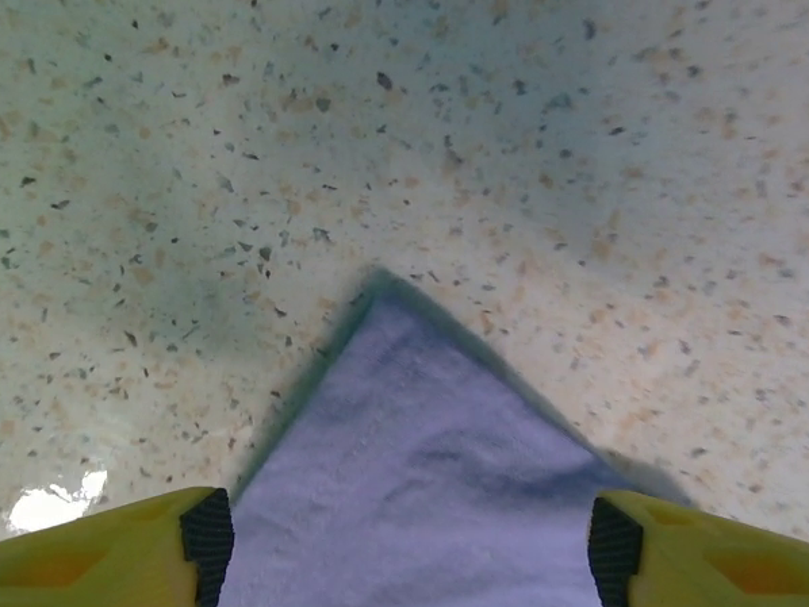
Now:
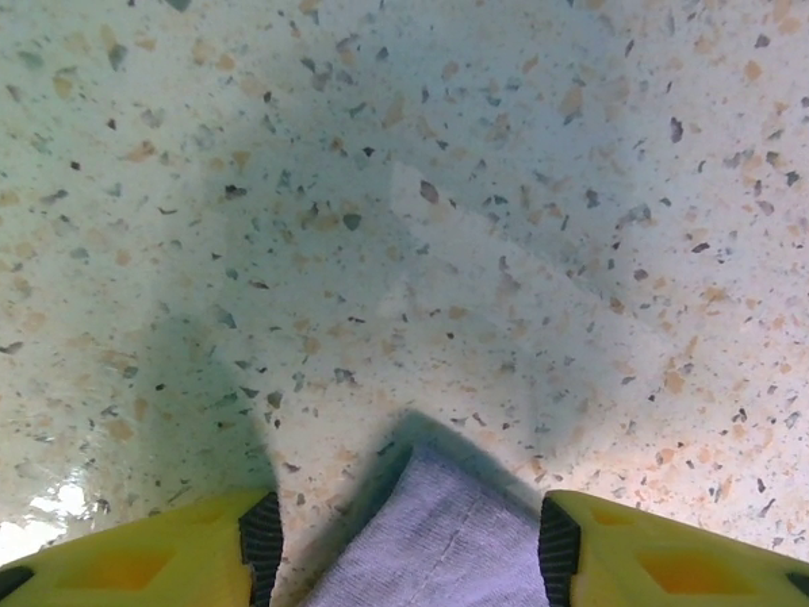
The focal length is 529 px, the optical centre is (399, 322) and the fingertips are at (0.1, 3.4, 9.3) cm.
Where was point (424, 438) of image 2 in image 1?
[388, 292]
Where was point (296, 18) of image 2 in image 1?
out of view
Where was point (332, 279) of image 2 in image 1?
[308, 152]
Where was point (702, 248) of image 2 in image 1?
[618, 131]
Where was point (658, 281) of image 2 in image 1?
[580, 160]
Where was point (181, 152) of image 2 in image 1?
[188, 47]
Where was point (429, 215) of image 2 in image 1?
[385, 100]
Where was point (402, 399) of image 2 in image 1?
[369, 256]
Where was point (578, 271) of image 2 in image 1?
[511, 149]
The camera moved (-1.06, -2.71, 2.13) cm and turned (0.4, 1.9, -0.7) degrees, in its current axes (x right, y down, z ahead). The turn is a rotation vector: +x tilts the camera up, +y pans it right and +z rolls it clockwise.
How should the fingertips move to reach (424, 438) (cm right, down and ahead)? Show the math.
Match in image 1: (388, 292)
Lens distortion: small
With the camera's turn undone = (388, 292) rotated by (-0.4, -1.9, 0.7) degrees = (371, 295)
Disparity in y = 295 - 438 = -143 px
Pixels from centre = 295 - 322 = -27 px
Depth = (focal length · move down - pixels from centre · move ahead) / disparity = (529 · (-2.71) - (-27) · 2.13) / (-143) = (-1433.59 - (-57.51)) / (-143) = -1376.08 / (-143) = 9.6 cm
Right of the camera = (x - centre x) · depth / focal length = (424 - 399) · 9.6 / 529 = 0.5 cm
Down from the camera = (y - centre y) · depth / focal length = (438 - 322) · 9.6 / 529 = 2.1 cm
Offset = (right, down, depth) - fingertips = (0.5, 2.1, 9.6) - (0.1, 3.4, 9.3) = (0.4, -1.3, 0.3) cm
Is that point where the fingertips would close? maybe
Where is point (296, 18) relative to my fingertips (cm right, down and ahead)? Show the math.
Match in image 1: out of view, so can't triangulate
Depth by eye ≈ 7.5 cm
Right of the camera = (x - centre x) · depth / focal length = (296 - 399) · 7.5 / 529 = -1.5 cm
Down from the camera = (y - centre y) · depth / focal length = (18 - 322) · 7.5 / 529 = -4.3 cm
Offset = (right, down, depth) - fingertips = (-1.5, -4.3, 7.5) - (0.1, 3.4, 9.3) = (-1.6, -7.7, -1.8) cm
Is that point where the fingertips would close? no
